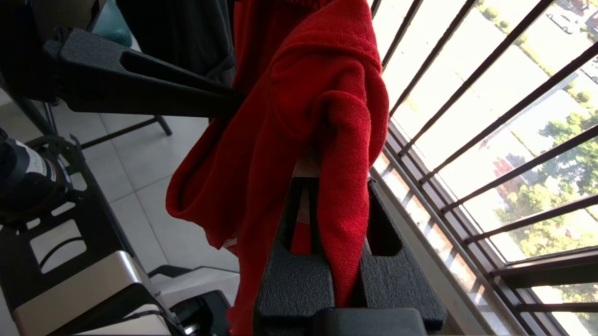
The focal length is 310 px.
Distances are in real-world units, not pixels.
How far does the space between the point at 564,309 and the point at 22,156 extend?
48.43 inches

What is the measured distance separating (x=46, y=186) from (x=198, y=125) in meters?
1.109

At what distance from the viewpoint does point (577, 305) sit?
0.799 meters

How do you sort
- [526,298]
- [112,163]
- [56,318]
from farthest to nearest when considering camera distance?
[112,163] > [526,298] > [56,318]

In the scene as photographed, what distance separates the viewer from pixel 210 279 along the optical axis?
99.9 cm

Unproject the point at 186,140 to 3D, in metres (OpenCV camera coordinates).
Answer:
(-0.520, -0.130, 1.472)

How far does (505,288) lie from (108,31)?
1.463 meters

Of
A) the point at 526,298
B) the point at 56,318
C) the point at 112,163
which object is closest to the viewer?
the point at 56,318

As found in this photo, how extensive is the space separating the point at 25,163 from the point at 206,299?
69.2 centimetres

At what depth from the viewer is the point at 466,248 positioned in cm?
102.8

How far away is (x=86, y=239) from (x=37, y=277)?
73 mm

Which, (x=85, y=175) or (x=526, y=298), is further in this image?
(x=526, y=298)

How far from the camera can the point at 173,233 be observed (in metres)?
1.258

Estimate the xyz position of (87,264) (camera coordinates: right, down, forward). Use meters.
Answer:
(-0.297, 0.136, 0.439)

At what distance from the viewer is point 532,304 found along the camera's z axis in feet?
2.987

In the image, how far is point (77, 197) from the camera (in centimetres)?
47.9

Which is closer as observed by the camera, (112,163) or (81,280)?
(81,280)

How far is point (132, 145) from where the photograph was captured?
143.9cm

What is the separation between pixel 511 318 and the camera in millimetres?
965

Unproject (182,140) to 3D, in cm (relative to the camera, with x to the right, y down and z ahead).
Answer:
(-53.8, -12.8, 146.9)

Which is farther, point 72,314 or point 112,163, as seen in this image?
point 112,163

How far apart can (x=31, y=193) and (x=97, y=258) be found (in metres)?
0.124

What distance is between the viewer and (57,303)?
412 millimetres
